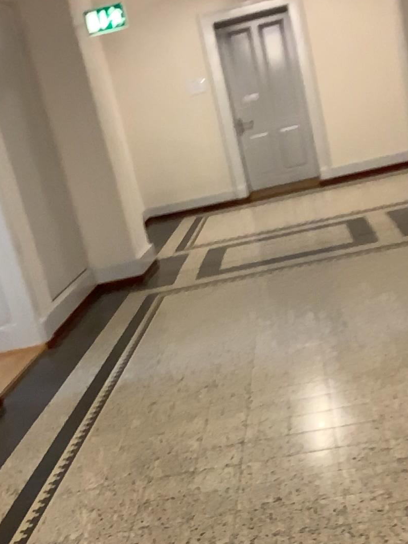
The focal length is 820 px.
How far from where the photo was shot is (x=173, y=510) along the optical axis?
3066 mm

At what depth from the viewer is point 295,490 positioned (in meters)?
2.99

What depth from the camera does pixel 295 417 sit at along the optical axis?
3.64 metres

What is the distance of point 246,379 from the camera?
4.27 metres

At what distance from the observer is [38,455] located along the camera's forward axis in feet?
12.8

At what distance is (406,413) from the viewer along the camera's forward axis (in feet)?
11.2

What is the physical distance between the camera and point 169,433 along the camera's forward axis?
3802 millimetres
